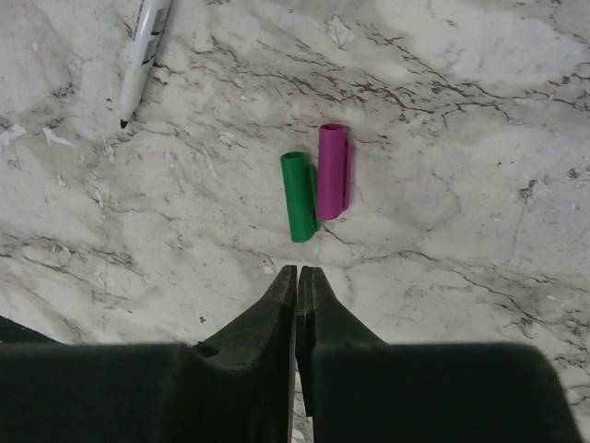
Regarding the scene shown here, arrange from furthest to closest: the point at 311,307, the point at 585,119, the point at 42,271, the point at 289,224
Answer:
the point at 42,271, the point at 289,224, the point at 585,119, the point at 311,307

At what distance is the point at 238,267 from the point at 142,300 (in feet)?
0.261

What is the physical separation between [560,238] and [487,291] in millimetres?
41

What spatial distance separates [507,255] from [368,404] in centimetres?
17.1

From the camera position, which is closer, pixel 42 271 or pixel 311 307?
pixel 311 307

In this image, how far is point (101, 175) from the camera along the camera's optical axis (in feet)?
0.718

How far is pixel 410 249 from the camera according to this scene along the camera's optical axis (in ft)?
0.617

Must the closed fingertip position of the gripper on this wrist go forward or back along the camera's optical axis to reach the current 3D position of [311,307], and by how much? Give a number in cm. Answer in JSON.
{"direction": "back", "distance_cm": 4.9}

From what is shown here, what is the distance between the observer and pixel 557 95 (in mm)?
140

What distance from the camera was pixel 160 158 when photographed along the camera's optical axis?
203mm

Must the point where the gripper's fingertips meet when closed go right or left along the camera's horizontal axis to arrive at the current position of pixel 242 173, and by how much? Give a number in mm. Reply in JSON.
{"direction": "left", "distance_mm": 27}

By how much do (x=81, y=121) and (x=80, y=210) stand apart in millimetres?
56

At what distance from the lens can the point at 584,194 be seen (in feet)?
0.502

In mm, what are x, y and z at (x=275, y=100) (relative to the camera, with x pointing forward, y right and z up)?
(171, -8, 52)

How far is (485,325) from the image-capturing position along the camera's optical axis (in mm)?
197

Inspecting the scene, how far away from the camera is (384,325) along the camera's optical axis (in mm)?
216

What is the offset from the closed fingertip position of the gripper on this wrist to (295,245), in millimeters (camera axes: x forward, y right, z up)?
(57, -2, 7)

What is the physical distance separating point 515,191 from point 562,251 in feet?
0.121

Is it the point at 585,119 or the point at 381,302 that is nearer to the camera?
the point at 585,119

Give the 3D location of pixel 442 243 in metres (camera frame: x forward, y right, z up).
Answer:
(0.182, 0.069, -0.010)

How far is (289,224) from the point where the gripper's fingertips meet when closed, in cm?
4.5

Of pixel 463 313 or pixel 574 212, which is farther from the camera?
pixel 463 313

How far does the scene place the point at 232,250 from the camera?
219 mm

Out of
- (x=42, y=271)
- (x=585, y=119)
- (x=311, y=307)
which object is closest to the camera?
(x=311, y=307)

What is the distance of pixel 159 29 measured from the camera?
0.165m

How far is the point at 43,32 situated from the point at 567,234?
0.815ft

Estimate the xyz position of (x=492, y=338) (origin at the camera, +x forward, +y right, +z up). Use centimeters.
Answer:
(20.0, 10.3, -6.1)
